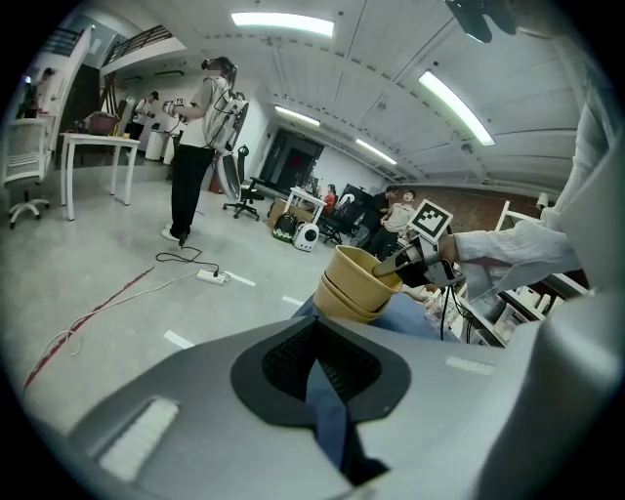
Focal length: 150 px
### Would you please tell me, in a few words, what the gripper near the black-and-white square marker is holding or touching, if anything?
Stacked yellowish containers

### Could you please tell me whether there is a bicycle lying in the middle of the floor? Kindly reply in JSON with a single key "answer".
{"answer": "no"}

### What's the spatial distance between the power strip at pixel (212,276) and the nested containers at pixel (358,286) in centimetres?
Approximately 110 centimetres

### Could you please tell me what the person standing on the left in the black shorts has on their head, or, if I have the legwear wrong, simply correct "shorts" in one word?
Trousers

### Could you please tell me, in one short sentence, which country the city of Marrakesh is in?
Marrakesh is in Morocco.

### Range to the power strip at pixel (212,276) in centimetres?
Approximately 93 centimetres

